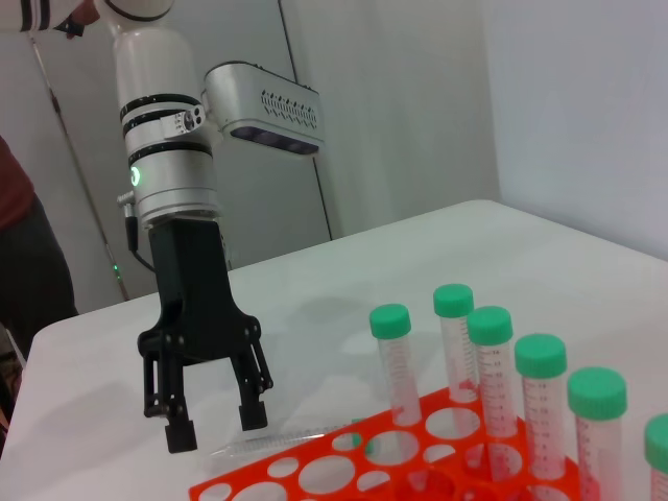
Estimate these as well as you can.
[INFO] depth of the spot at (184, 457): 0.466 m
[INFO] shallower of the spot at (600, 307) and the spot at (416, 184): the spot at (600, 307)
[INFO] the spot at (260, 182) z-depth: 1.922 m
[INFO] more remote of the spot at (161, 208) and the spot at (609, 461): the spot at (161, 208)
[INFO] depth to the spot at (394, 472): 0.339 m
